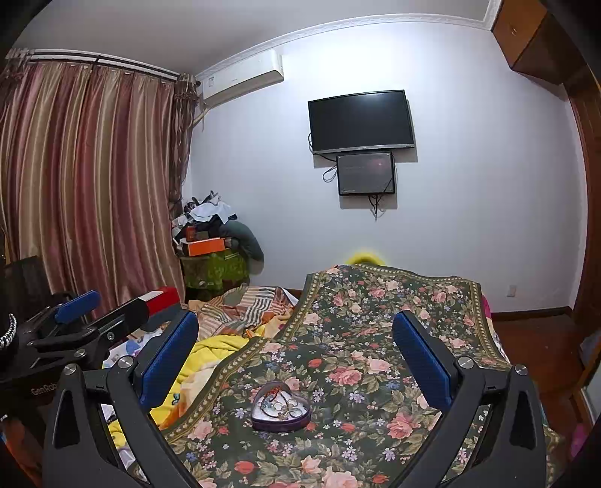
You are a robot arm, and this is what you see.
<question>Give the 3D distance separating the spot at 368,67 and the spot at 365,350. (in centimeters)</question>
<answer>That's roughly 184.5 centimeters.</answer>
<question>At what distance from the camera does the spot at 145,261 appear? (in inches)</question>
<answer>Around 63.6 inches.</answer>
